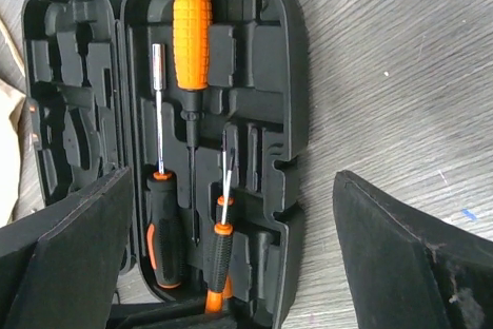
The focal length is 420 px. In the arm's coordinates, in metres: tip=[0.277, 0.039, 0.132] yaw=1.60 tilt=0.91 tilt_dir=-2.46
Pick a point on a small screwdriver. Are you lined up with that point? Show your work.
Small screwdriver: at (223, 229)
Going straight down, the gripper lands at: (360, 127)
Gap right in the picture ≈ -0.077 m
Gap up in the picture ≈ -0.074 m
Picture right, in the arm's axes = (cos(yaw), sin(yaw)) = (cos(1.60), sin(1.60)) = (-0.029, 1.000)
Picture up, in the arm's axes = (-sin(yaw), cos(yaw)) = (-1.000, -0.029)
Move = gap right × picture right + gap up × picture up = -0.077 × (-0.029, 1.000) + (-0.074) × (-1.000, -0.029) = (0.076, -0.075) m
Target = tip + move = (0.277, 0.039) + (0.076, -0.075) = (0.353, -0.036) m
Distance to move = √(0.076² + (-0.075)²) = 0.107 m
Lined up (within 0.02 m)? 0.107 ≥ 0.02, so no
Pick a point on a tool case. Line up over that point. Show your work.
Tool case: at (90, 36)
Going straight down, the gripper lands at: (360, 127)
Gap right in the picture ≈ -0.239 m
Gap up in the picture ≈ 0.055 m
Picture right, in the arm's axes = (cos(yaw), sin(yaw)) = (cos(1.60), sin(1.60)) = (-0.029, 1.000)
Picture up, in the arm's axes = (-sin(yaw), cos(yaw)) = (-1.000, -0.029)
Move = gap right × picture right + gap up × picture up = -0.239 × (-0.029, 1.000) + 0.055 × (-1.000, -0.029) = (-0.048, -0.241) m
Target = tip + move = (0.277, 0.039) + (-0.048, -0.241) = (0.229, -0.202) m
Distance to move = √((-0.048)² + (-0.241)²) = 0.246 m
Lined up already (within 0.02 m)? 0.246 ≥ 0.02, so no
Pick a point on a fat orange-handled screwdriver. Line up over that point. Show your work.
Fat orange-handled screwdriver: at (193, 15)
Going straight down, the gripper lands at: (360, 127)
Gap right in the picture ≈ -0.100 m
Gap up in the picture ≈ 0.066 m
Picture right, in the arm's axes = (cos(yaw), sin(yaw)) = (cos(1.60), sin(1.60)) = (-0.029, 1.000)
Picture up, in the arm's axes = (-sin(yaw), cos(yaw)) = (-1.000, -0.029)
Move = gap right × picture right + gap up × picture up = -0.100 × (-0.029, 1.000) + 0.066 × (-1.000, -0.029) = (-0.063, -0.102) m
Target = tip + move = (0.277, 0.039) + (-0.063, -0.102) = (0.214, -0.063) m
Distance to move = √((-0.063)² + (-0.102)²) = 0.120 m
Lined up already (within 0.02 m)? 0.120 ≥ 0.02, so no
